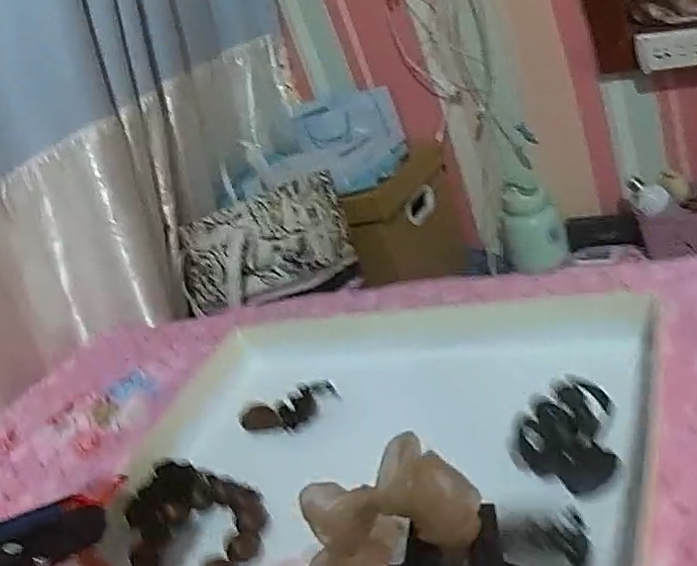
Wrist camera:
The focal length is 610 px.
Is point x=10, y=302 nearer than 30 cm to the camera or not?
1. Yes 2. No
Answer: 2.
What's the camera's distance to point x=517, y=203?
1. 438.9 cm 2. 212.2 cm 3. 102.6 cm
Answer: 3.
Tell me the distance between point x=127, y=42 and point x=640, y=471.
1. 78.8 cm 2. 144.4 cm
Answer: 1.
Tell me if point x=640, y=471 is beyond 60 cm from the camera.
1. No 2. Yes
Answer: 1.
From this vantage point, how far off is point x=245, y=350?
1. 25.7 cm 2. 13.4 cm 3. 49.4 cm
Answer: 3.
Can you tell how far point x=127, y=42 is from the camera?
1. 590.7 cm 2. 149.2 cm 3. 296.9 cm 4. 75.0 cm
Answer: 4.
